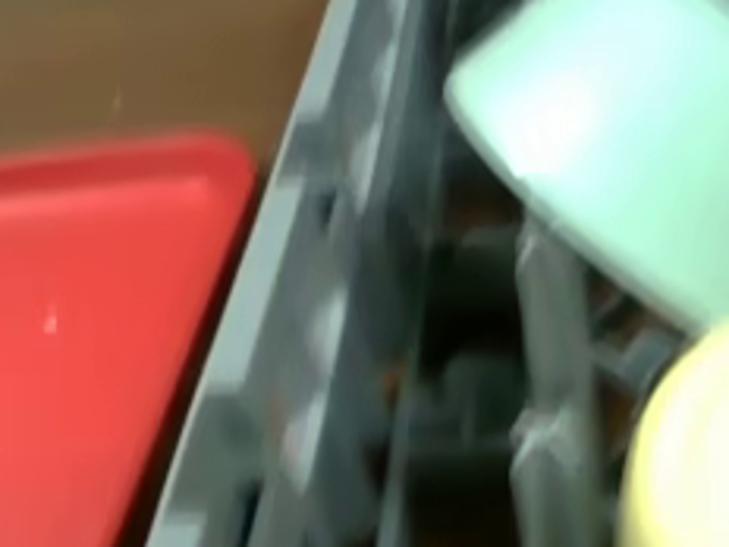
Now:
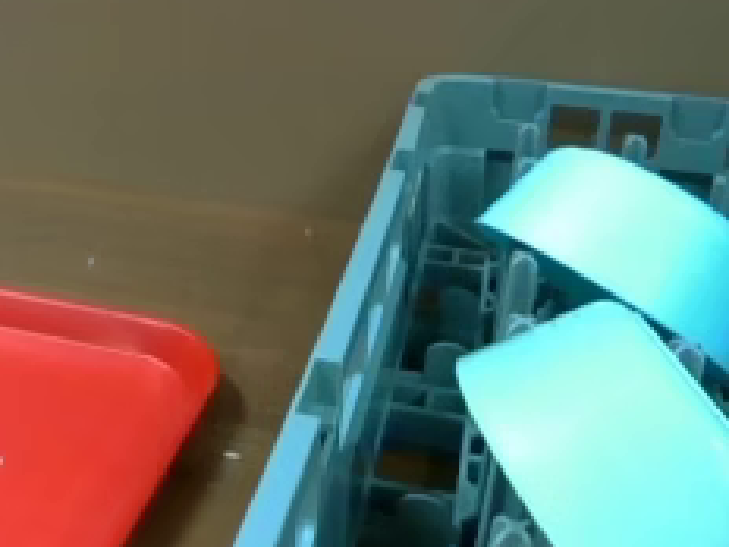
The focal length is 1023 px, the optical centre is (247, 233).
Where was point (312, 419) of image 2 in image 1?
[292, 191]
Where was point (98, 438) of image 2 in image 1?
[150, 274]
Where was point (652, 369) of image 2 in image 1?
[660, 1]
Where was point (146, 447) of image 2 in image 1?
[198, 269]
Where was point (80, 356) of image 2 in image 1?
[119, 198]
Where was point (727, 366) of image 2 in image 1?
out of view
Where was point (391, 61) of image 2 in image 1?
out of view
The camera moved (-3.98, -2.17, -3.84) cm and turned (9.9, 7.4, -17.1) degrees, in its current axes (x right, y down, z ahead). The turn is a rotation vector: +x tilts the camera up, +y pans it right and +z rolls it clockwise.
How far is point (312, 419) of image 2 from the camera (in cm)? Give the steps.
In image 1: (292, 191)
Lens distortion: small
Corrected for the turn = (292, 191) rotated by (-9.9, -7.4, 17.1) degrees = (145, 362)
Parallax in x = 145 - 312 = -167 px
Pixels from centre = 145 - 247 = -102 px
Depth = (focal length · move right - pixels from centre · move ahead) / parallax = (1023 · (-3.98) - (-102) · (-3.84)) / (-167) = (-4071.54 - 391.68) / (-167) = -4463.22 / (-167) = 26.7 cm
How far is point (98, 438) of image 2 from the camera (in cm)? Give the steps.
In image 1: (150, 274)
Lens distortion: small
Corrected for the turn = (150, 274) rotated by (-9.9, -7.4, 17.1) degrees = (-22, 402)
Parallax in x = -22 - 98 = -120 px
Pixels from centre = -22 - 247 = -269 px
Depth = (focal length · move right - pixels from centre · move ahead) / parallax = (1023 · (-3.98) - (-269) · (-3.84)) / (-120) = (-4071.54 - 1032.96) / (-120) = -5104.5 / (-120) = 42.5 cm
